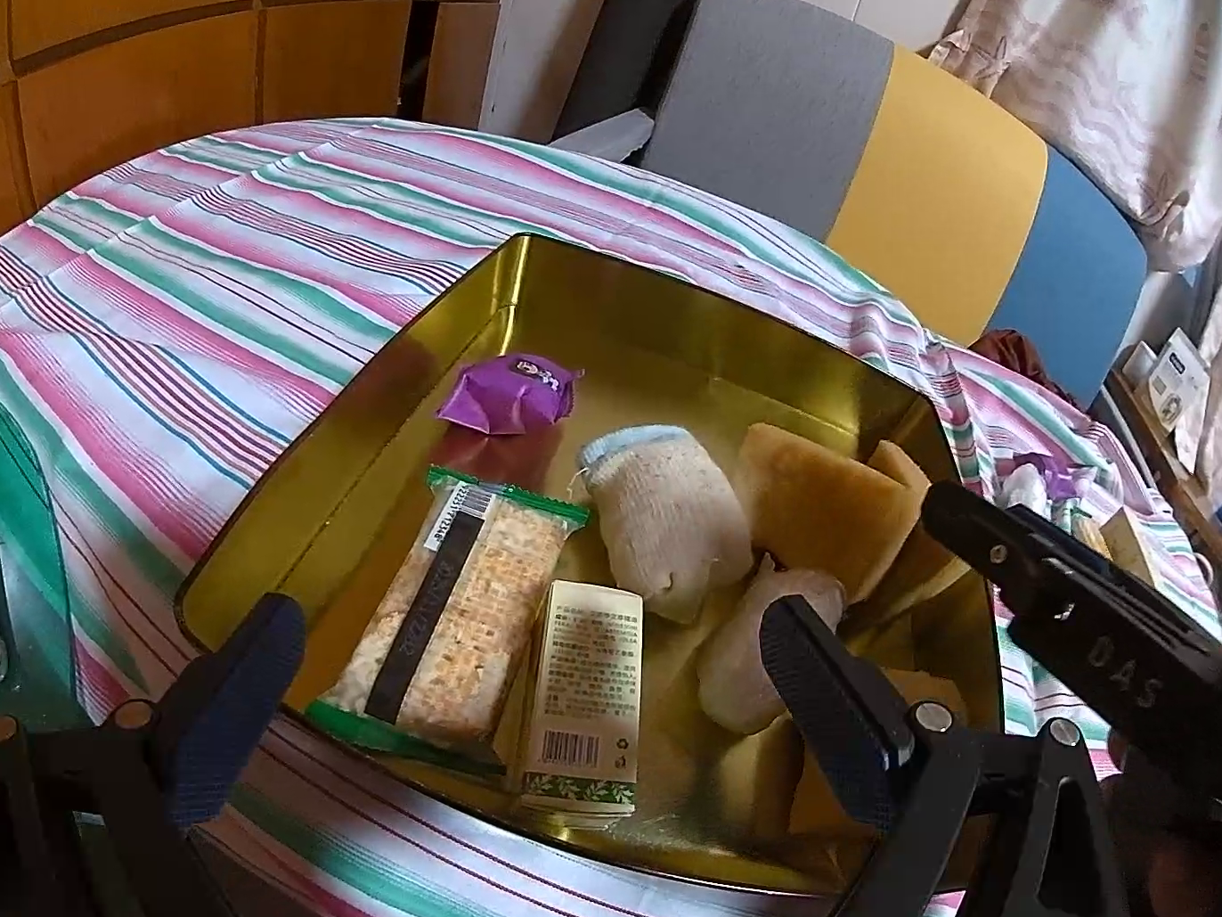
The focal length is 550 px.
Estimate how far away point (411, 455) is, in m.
0.237
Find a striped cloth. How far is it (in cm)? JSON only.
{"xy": [180, 313], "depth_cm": 27.3}
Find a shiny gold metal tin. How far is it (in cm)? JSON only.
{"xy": [323, 530], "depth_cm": 20.0}
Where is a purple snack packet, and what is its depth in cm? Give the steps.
Location: (512, 394)
Edges: (458, 377), (568, 413)
Apparent size = sqrt((568 - 458)**2 + (413 - 377)**2) = 116 px
Physical size ~ 5.0 cm
Distance from the camera = focal length * physical size / apparent size = 550 * 5.0 / 116 = 23.7 cm
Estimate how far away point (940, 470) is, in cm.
23.3
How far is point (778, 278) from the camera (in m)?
0.435
